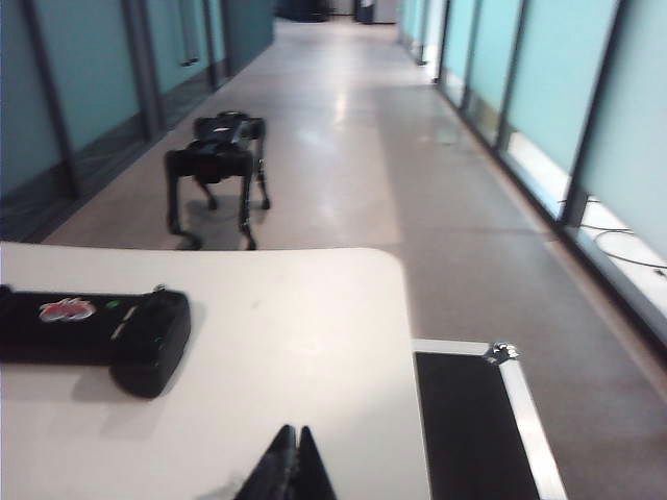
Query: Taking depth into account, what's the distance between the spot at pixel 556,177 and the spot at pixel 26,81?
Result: 8.1 feet
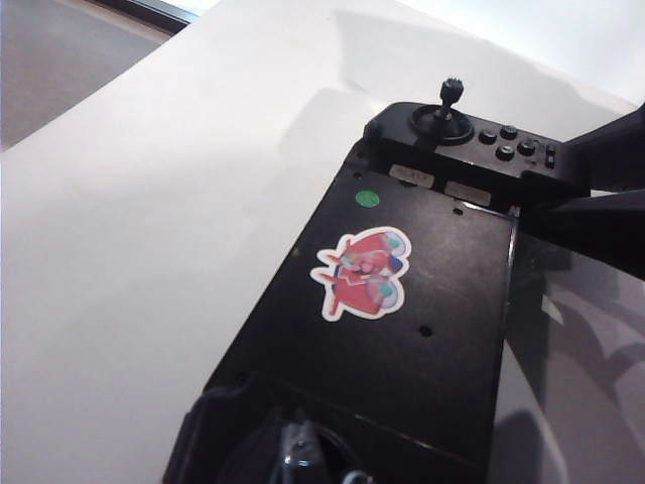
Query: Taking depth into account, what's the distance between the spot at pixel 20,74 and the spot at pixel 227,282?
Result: 4.7 feet
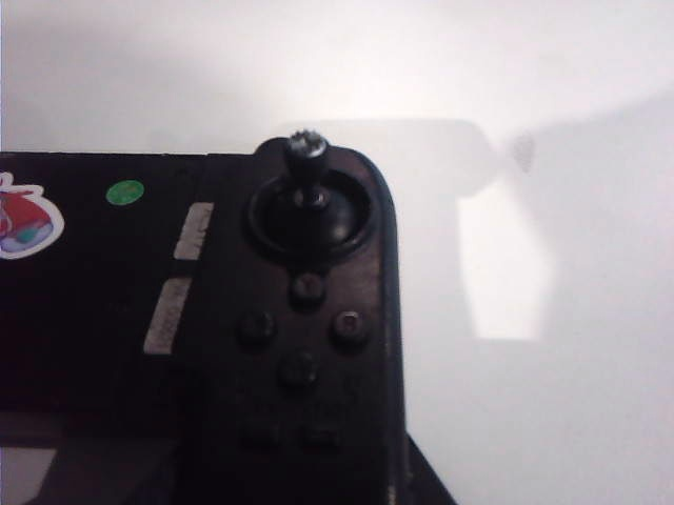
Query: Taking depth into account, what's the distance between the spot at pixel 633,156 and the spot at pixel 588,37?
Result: 0.2 feet
